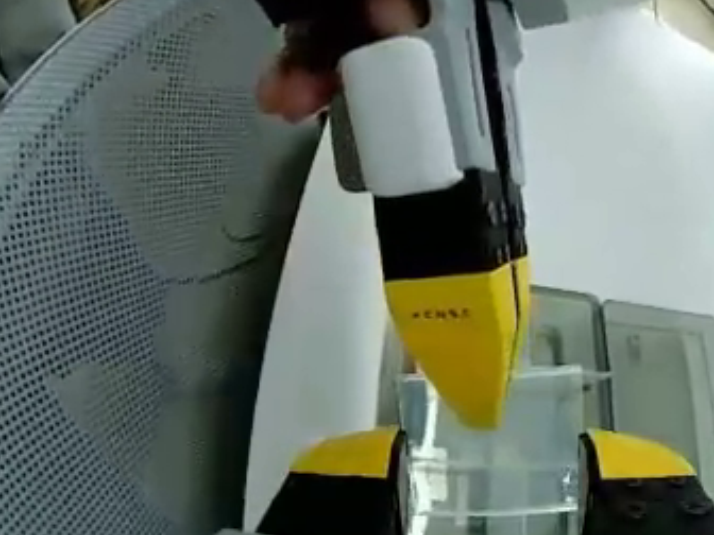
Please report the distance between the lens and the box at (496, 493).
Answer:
It's roughly 0.118 m from the lens.
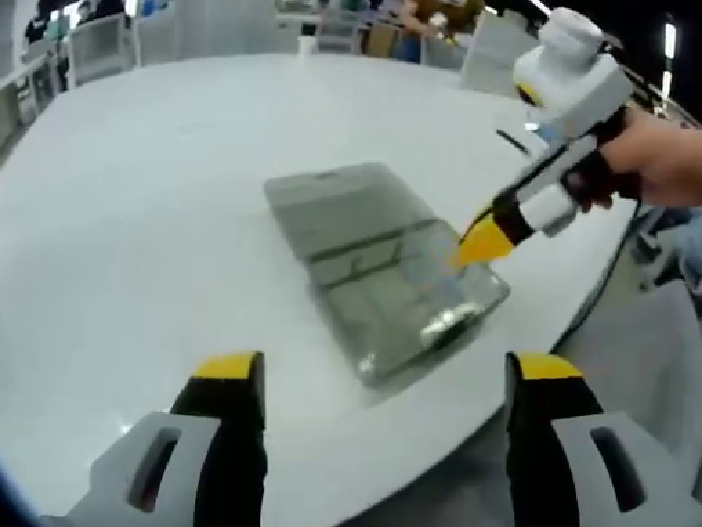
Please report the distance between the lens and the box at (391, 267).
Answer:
It's roughly 0.313 m from the lens.
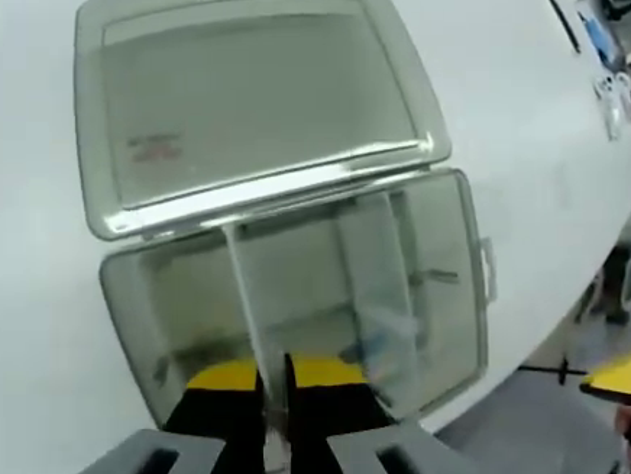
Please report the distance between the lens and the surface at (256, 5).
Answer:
It's roughly 0.126 m from the lens.
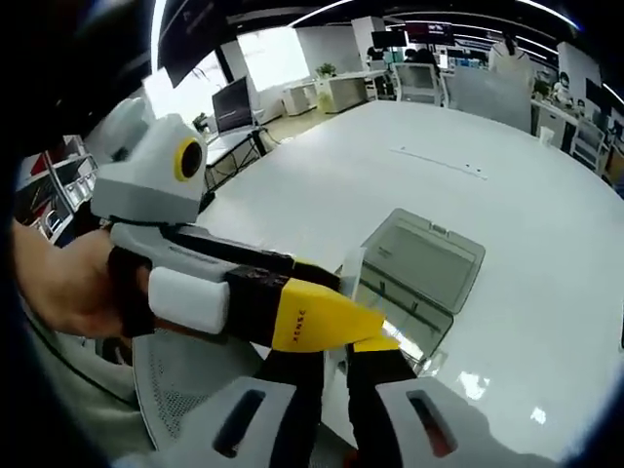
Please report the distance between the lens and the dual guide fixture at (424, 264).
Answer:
It's roughly 0.265 m from the lens.
